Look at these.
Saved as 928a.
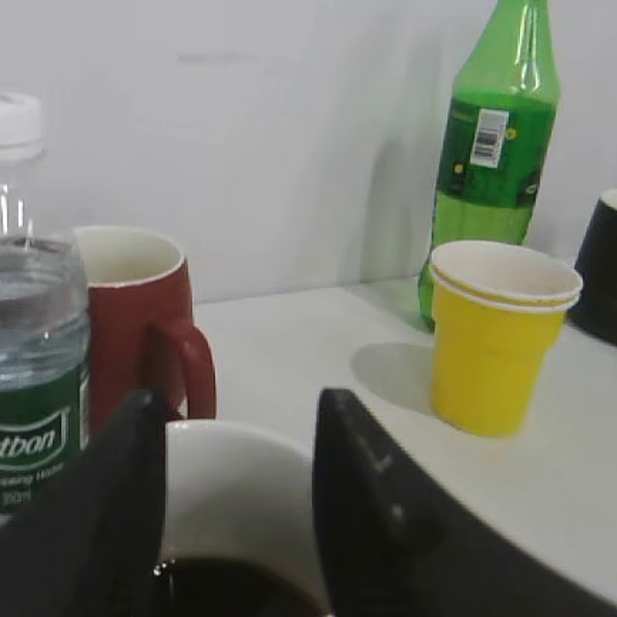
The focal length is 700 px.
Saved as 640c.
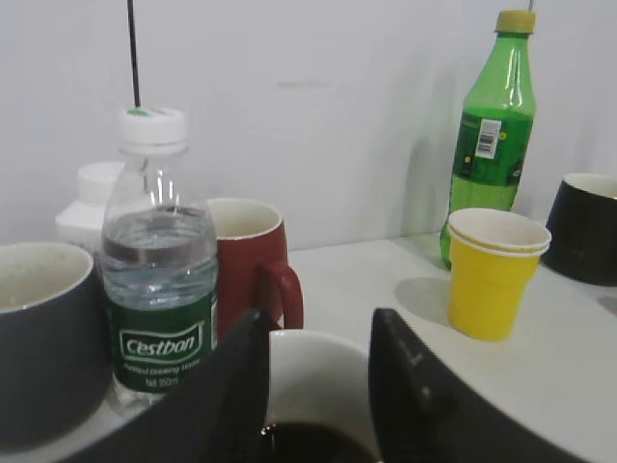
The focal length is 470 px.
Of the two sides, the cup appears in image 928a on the right.
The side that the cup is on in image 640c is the right.
